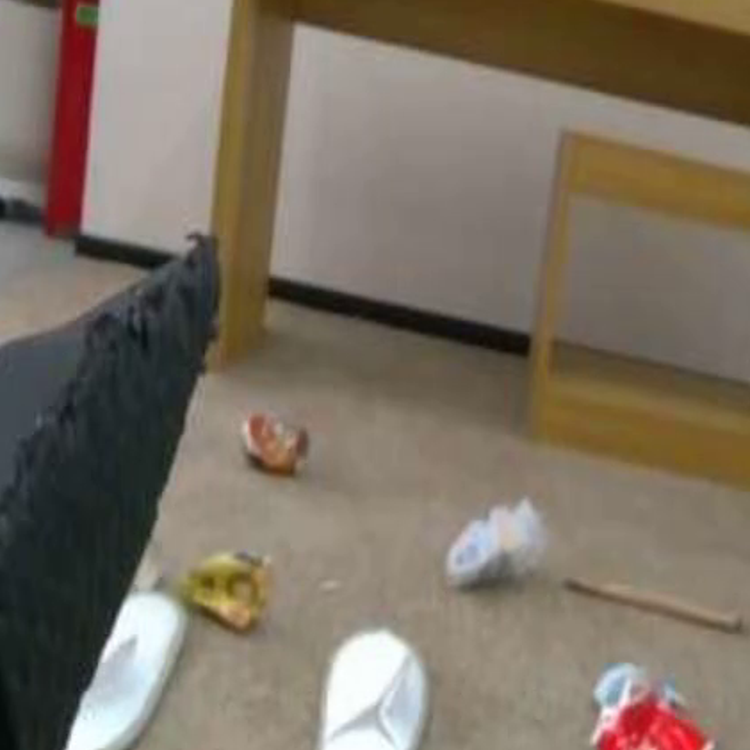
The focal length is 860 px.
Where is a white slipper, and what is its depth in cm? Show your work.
Pixel: (376, 681)
Edge pixels: (323, 719), (418, 740)
Span in pixels = sqrt((418 - 323)^2 + (740 - 719)^2) = 97 px
Physical span: about 9.2 cm
Depth = focal length * physical span / span in pixels = 860 * 9.2 / 97 = 81.6 cm
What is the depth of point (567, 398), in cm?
166.9
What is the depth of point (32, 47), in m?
2.328
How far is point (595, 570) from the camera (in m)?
1.248
